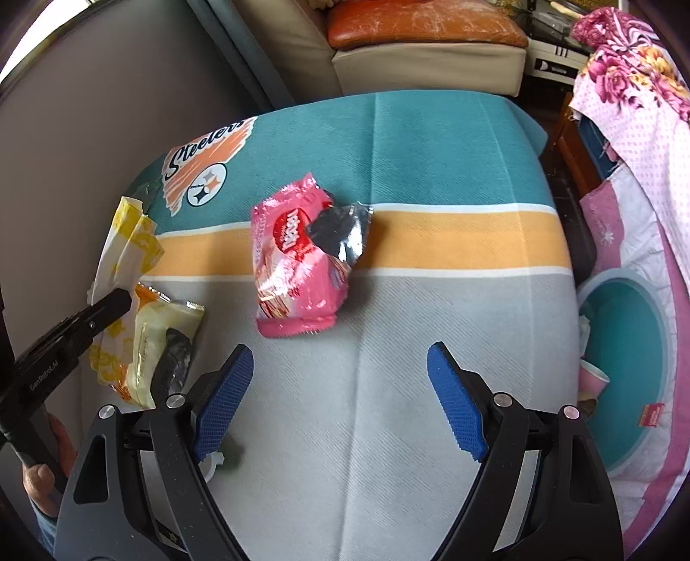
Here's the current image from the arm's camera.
[request] Okay, the point at (438, 324) versus the point at (305, 111): which one's closer to the camera?
[reply] point at (438, 324)
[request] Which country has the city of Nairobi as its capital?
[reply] Nairobi is the capital of Kenya.
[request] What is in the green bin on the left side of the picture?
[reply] The bin is on the right, not the left.
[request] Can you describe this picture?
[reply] A black gripper with blue pads is held over a cloth-covered surface with a few snack wrappers on it, with a bin and some patterned fabric off to the side.
